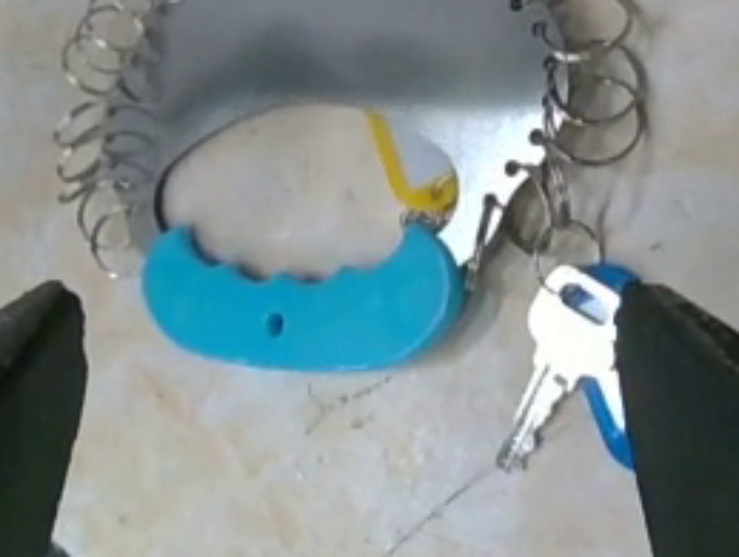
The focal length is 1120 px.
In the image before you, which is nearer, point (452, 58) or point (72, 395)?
point (72, 395)

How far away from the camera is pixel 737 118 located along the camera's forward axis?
0.799 feet

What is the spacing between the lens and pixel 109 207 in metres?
0.367

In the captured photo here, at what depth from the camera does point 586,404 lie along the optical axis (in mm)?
264

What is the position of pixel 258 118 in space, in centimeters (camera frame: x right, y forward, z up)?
(-3.3, 32.9, 4.8)

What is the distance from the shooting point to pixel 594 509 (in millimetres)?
262

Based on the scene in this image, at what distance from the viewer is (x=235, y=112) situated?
33.5 cm

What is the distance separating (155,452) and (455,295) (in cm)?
12.3

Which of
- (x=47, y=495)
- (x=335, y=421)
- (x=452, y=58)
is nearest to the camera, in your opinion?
(x=47, y=495)

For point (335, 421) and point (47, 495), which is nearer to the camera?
point (47, 495)

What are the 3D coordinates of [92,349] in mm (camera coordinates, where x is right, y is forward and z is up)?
(-90, 368, -22)

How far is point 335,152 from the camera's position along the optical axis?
31.1 cm

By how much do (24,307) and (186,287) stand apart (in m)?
0.201

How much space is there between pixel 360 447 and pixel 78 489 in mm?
115

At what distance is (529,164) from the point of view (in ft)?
0.886

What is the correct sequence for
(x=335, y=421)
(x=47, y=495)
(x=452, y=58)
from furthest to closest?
(x=335, y=421), (x=452, y=58), (x=47, y=495)

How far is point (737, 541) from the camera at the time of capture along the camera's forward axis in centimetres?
10.6

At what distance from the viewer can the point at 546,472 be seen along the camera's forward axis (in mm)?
269

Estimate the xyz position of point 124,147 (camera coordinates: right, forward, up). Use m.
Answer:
(-0.080, 0.363, 0.043)

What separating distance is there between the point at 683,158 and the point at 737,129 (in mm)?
14

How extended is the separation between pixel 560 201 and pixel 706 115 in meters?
0.040

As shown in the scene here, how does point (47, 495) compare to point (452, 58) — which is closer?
point (47, 495)

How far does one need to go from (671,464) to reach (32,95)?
1.052 ft
